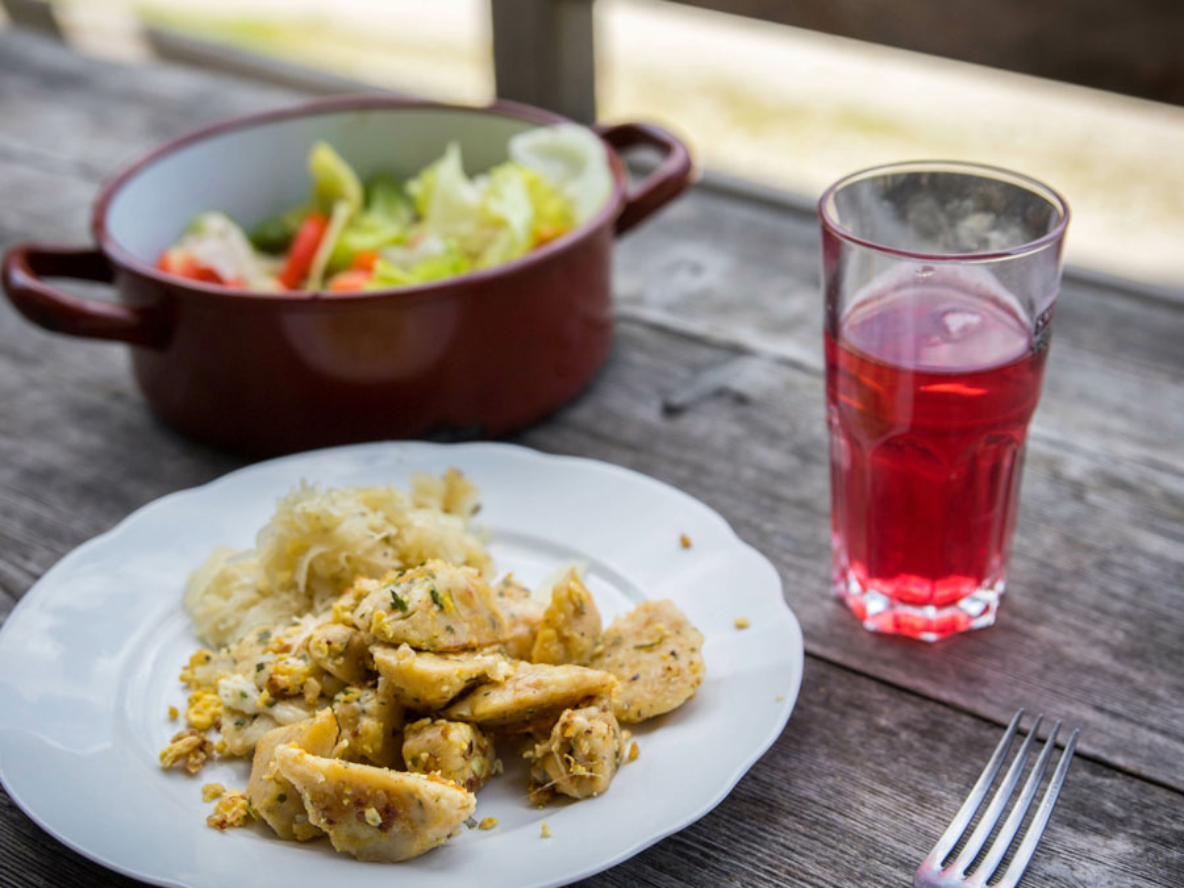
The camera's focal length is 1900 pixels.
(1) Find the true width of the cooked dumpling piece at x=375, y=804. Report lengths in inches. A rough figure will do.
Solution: 1
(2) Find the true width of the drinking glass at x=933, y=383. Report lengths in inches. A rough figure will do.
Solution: 3
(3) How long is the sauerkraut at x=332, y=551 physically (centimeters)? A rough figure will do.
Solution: 10
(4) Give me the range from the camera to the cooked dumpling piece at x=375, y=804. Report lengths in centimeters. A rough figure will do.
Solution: 52
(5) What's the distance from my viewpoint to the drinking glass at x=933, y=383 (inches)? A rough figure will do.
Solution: 23
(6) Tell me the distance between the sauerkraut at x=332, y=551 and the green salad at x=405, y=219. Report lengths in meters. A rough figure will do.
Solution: 0.27
